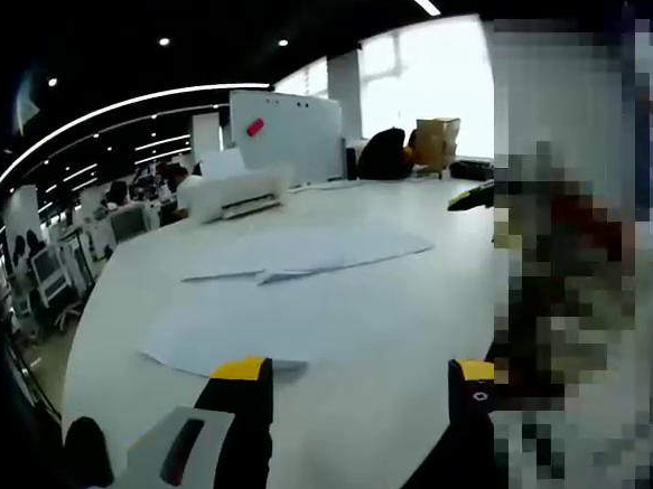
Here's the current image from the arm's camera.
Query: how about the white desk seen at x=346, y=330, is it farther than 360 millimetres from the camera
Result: No
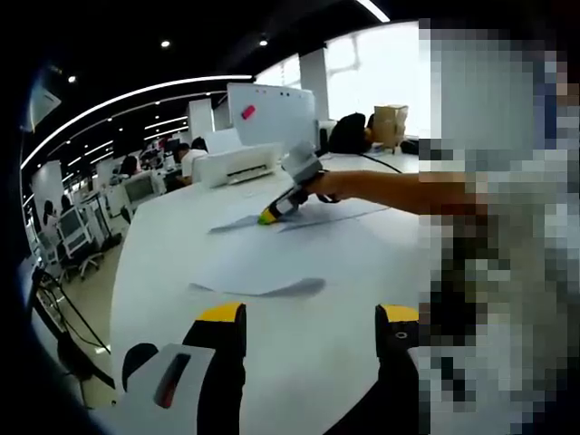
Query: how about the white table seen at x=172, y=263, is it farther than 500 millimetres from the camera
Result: No
